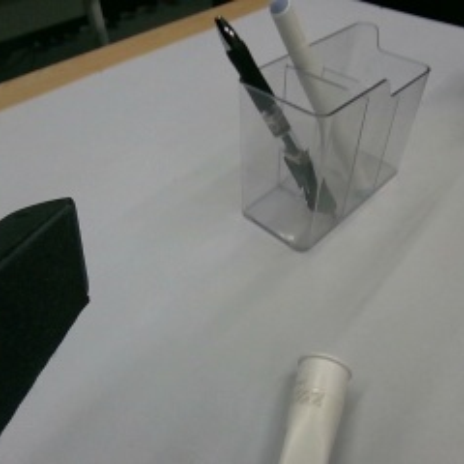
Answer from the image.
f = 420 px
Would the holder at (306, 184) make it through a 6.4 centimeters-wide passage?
No.
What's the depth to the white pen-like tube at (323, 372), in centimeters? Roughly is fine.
Somewhere near 20 centimeters.
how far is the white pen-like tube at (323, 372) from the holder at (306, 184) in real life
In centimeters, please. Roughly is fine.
Roughly 10 centimeters in a straight line.
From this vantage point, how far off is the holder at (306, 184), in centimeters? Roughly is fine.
It's about 24 centimeters away.
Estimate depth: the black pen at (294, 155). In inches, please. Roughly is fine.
9 inches from the camera.
